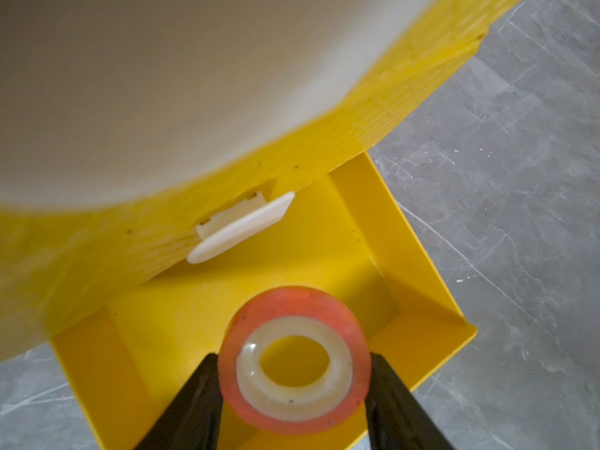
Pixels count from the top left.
- the open drawer @ x=360, y=229 / the held roll @ x=293, y=307 distance (centimeters): 14.2
- object width the held roll (centimeters): 5.0
- estimated depth of the held roll (centimeters): 8.8
